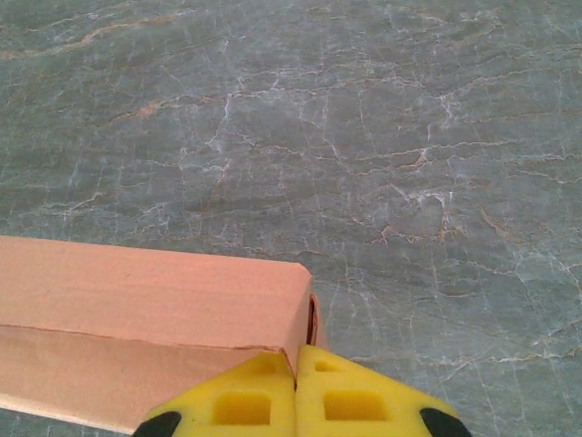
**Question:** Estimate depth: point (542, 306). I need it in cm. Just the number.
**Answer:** 18.7

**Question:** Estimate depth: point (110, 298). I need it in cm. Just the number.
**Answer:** 9.9

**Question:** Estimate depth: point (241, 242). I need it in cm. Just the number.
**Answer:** 22.7

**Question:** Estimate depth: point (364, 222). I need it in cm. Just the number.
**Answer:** 22.0

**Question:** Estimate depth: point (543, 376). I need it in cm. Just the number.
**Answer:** 17.4

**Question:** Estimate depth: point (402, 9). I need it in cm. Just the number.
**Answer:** 29.3

